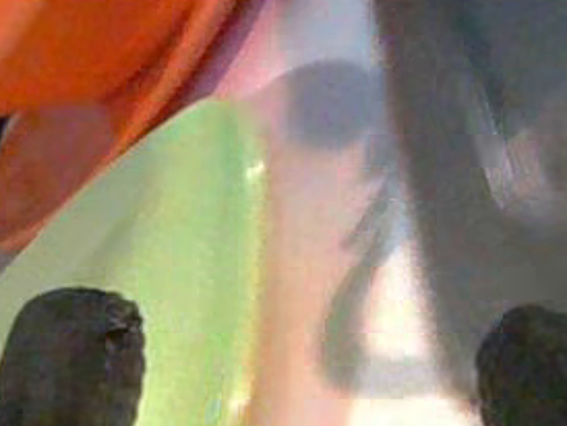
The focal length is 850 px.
Farther one, point (x=112, y=168) or point (x=350, y=414)? Answer in JSON.
=> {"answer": "point (x=112, y=168)"}
So how far away from us is point (x=559, y=13) in this picture, in centimeters? Answer in JSON.
=> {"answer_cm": 15.9}
Depth of point (x=135, y=116) from the viewer, in centimeters? Answer in JSON.
=> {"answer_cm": 30.1}
Please report the distance between the lens and point (x=272, y=375). I need it in centimeters. Answer in JSON.
=> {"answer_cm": 16.4}
Let me know the depth of point (x=257, y=404). I need it in centimeters. Answer in JSON.
=> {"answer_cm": 16.2}
Tell me the distance from the viewpoint to point (x=359, y=50). I need it in centimeters. Answer in JSON.
=> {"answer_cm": 21.1}
